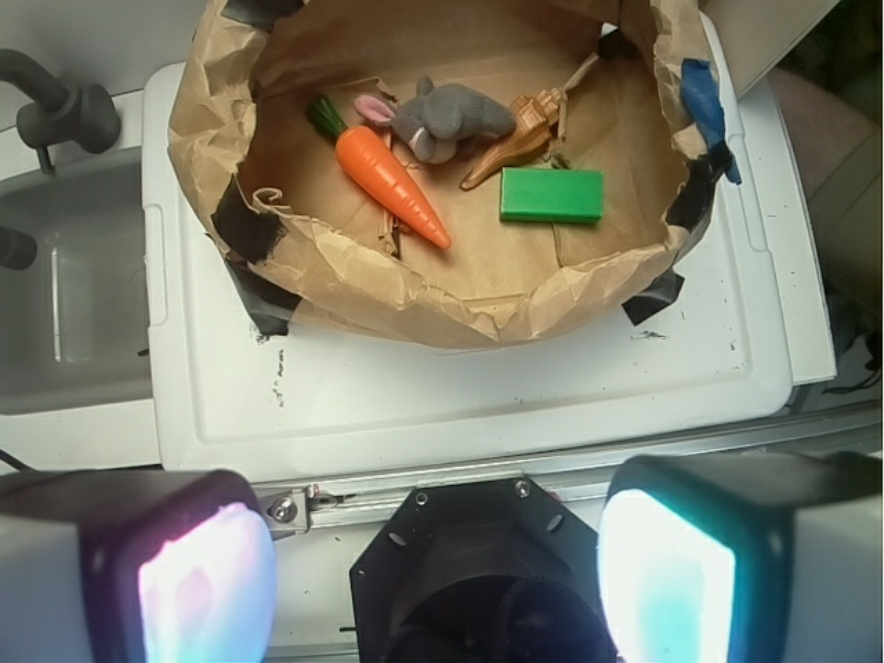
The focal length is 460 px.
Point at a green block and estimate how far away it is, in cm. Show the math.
Location: (557, 196)
Edge pixels: (502, 193), (602, 197)
Size in the image = √((602 - 502)² + (197 - 193)²) = 100 px
Actual size ≈ 6.0 cm
Distance from the camera = focal length × actual size / size in the image = 460 × 6.0 / 100 = 27.6 cm
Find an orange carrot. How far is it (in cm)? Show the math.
Location: (366, 159)
Edge pixels: (364, 190), (395, 159)
Size in the image = √((395 - 364)² + (190 - 159)²) = 44 px
Actual size ≈ 2.6 cm
Distance from the camera = focal length × actual size / size in the image = 460 × 2.6 / 44 = 27.2 cm
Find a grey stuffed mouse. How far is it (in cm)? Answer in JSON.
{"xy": [446, 113], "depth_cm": 23.8}
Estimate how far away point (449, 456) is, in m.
0.274
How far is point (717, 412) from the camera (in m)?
0.270
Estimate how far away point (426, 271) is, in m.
0.283
